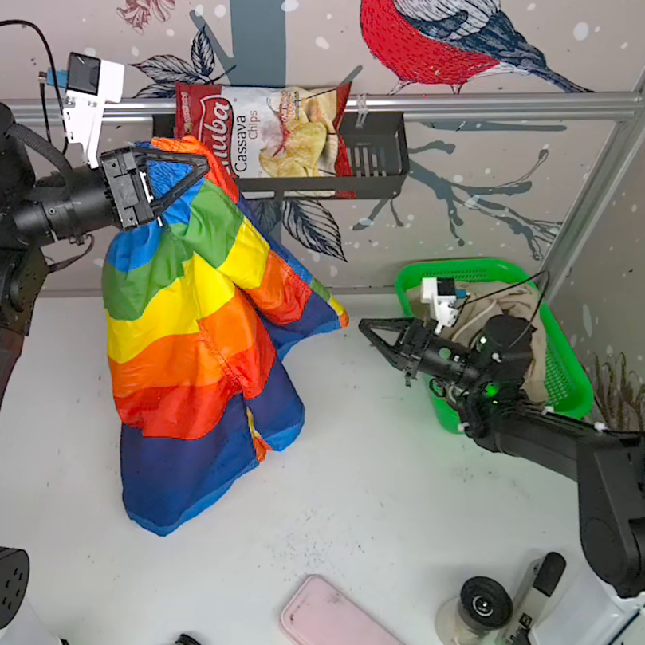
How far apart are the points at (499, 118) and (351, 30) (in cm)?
31.2
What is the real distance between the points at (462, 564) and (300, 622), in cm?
27.1
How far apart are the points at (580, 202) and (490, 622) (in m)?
0.805
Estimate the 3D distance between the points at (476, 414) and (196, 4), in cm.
72.3
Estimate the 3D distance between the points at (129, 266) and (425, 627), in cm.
64.0
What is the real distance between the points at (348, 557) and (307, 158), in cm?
61.8
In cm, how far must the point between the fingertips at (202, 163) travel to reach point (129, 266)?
14.6
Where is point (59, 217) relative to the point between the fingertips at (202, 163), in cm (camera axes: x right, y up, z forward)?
-12.0, -6.4, -5.6
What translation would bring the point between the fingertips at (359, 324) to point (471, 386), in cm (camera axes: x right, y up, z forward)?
12.4, -8.4, -10.3
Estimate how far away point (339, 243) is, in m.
1.227
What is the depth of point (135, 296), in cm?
65.7
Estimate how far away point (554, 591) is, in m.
0.800
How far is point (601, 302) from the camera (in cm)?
109.6
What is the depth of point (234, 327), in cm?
66.2
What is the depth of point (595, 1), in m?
0.867
